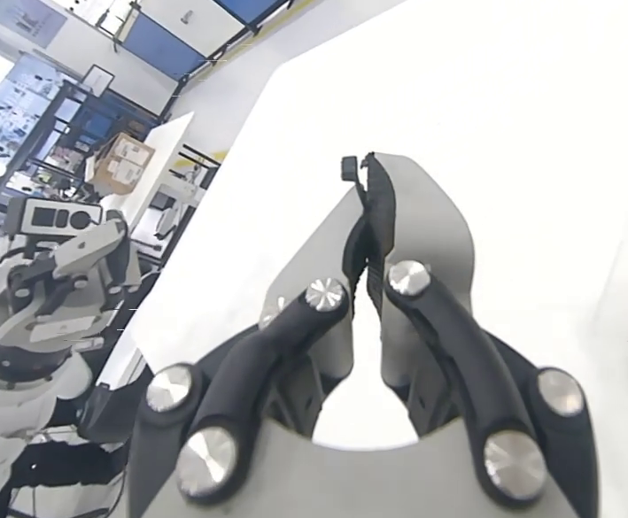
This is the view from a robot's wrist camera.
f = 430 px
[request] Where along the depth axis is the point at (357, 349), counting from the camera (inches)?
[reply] It's about 12.8 inches away.
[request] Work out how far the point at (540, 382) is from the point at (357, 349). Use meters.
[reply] Best guess: 0.259 meters.
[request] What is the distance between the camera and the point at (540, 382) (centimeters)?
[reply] Around 6.9 centimeters.
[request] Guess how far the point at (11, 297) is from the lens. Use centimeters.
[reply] Around 31.2 centimeters.
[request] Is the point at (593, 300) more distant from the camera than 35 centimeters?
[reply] No.
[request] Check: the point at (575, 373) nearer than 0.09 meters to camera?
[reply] No.
